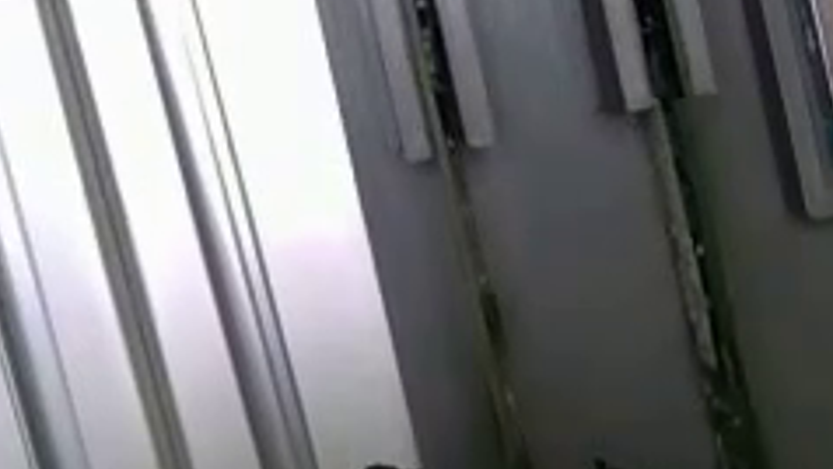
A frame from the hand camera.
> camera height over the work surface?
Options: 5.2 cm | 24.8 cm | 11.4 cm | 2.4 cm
24.8 cm
